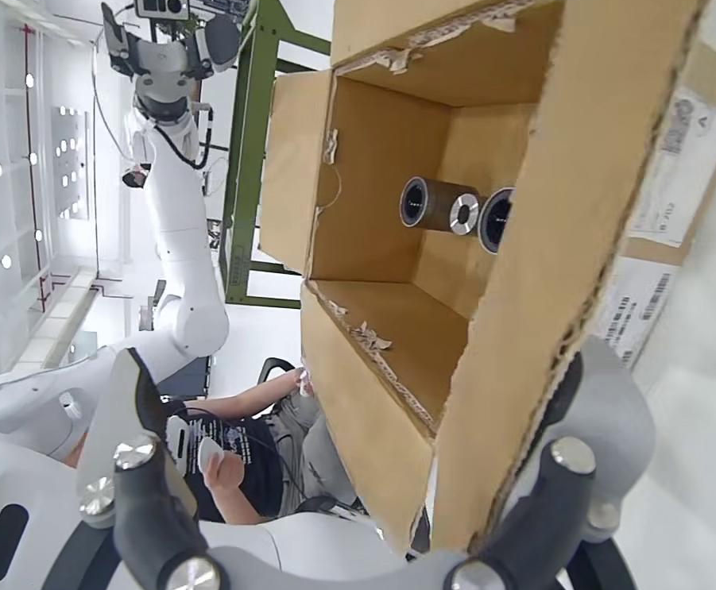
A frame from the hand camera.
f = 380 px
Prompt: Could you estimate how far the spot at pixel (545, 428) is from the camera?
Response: I'd say 7.9 cm.

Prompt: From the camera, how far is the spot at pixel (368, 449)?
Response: Approximately 30.4 cm.

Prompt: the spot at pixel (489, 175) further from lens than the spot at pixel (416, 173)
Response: no

